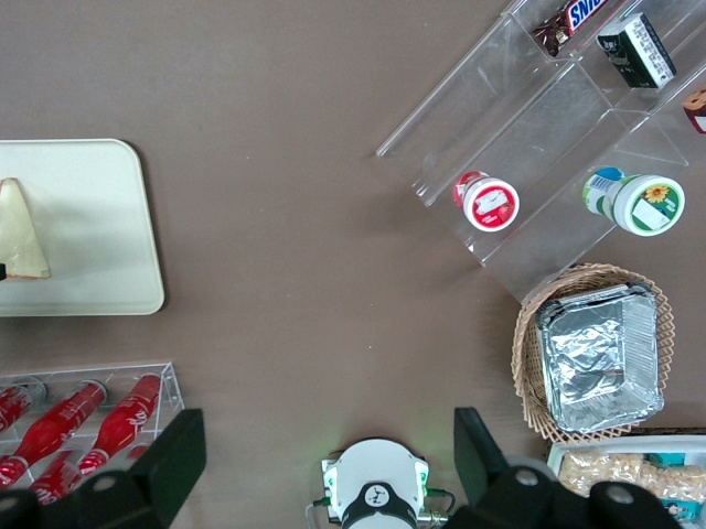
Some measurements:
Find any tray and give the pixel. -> 98,219
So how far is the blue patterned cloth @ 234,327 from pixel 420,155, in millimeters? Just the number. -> Blue patterned cloth not found.
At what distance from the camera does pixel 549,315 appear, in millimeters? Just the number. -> 582
